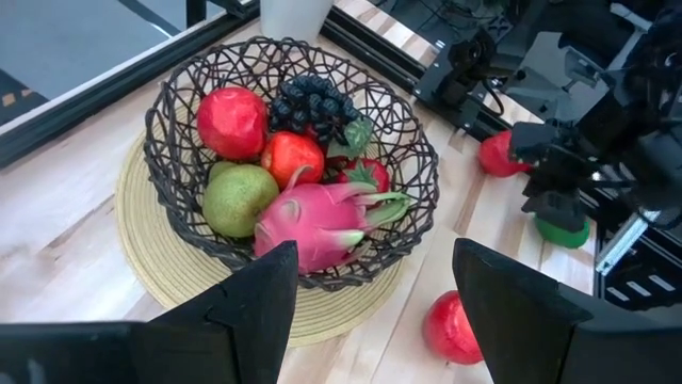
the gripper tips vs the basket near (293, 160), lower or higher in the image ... lower
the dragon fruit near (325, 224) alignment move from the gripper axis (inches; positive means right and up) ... [-1.1, -3.1]
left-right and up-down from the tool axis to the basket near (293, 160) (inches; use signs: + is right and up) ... [-2.7, -1.6]
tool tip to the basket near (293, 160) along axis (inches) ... 11.0
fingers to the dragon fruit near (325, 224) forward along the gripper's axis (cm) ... 19.4
